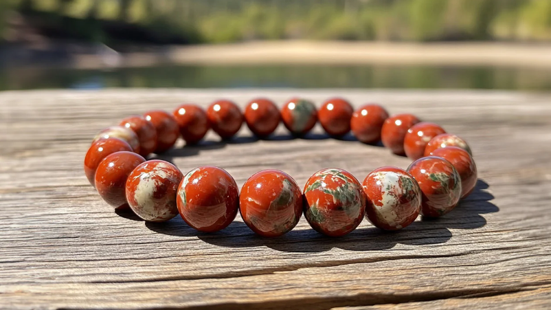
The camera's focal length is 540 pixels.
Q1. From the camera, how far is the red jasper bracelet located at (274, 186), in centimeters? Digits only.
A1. 8.1

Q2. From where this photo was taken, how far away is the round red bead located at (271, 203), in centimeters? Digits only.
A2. 7.9

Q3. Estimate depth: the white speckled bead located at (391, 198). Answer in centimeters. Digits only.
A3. 8.1

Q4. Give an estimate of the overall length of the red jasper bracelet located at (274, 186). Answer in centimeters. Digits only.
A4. 6.2

